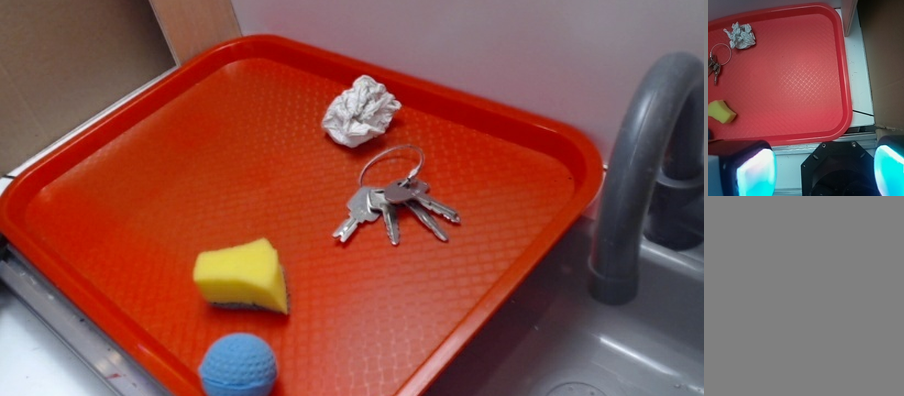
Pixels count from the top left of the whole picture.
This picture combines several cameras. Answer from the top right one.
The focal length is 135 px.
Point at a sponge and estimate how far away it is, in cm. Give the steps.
Pixel: (720, 111)
Endpoints: (708, 104), (734, 117)
Size in pixels = sqrt((734 - 708)**2 + (117 - 104)**2) = 29 px
True size ~ 6.3 cm
Depth = focal length * true size / size in pixels = 135 * 6.3 / 29 = 29.3 cm
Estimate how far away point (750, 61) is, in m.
0.322
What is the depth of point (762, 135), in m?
0.307
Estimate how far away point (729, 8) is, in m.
0.299
